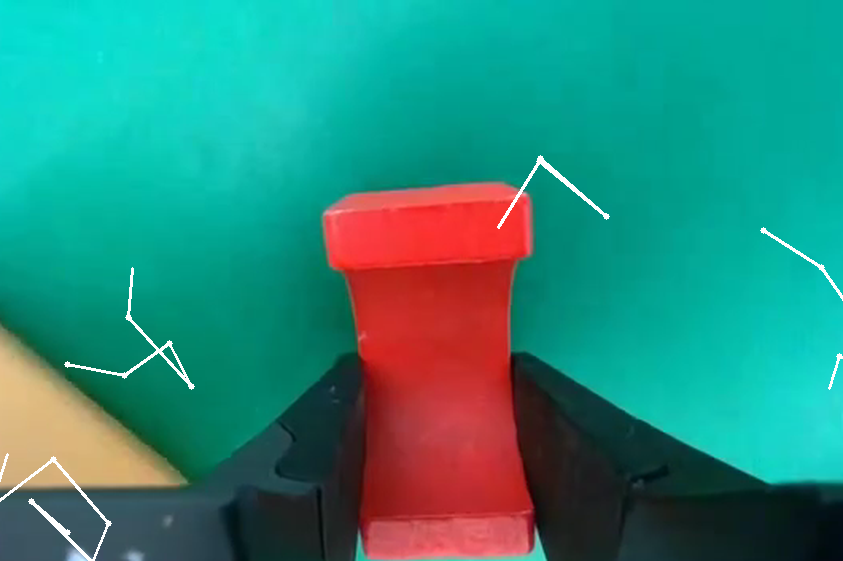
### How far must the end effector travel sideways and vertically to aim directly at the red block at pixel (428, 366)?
Correction is 0.1 inches left and 0.4 inches up.

